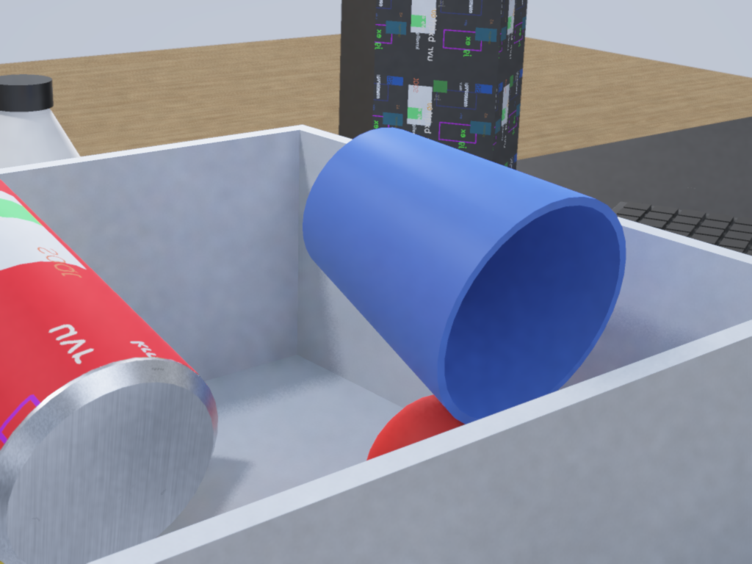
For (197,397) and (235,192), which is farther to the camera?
(235,192)

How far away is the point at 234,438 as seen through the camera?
561 mm

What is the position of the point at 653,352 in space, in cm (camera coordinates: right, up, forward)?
(10.3, -2.6, 47.7)

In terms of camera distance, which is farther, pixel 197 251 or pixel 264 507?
pixel 197 251

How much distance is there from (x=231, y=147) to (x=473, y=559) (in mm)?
322

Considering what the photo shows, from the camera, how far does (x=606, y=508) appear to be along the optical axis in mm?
346

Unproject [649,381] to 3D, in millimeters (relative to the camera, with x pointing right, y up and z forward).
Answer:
(73, -27, 343)

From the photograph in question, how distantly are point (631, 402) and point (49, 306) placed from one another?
0.503 feet

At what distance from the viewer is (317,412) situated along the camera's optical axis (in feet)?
1.933

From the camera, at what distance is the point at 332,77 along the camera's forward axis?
16.569ft

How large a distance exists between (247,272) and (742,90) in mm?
4741

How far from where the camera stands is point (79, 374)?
0.301 metres

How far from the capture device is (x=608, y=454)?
339 millimetres

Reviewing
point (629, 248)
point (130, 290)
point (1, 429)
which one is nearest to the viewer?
point (1, 429)

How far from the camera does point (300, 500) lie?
271 millimetres

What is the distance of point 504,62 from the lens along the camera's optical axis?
72.0 centimetres
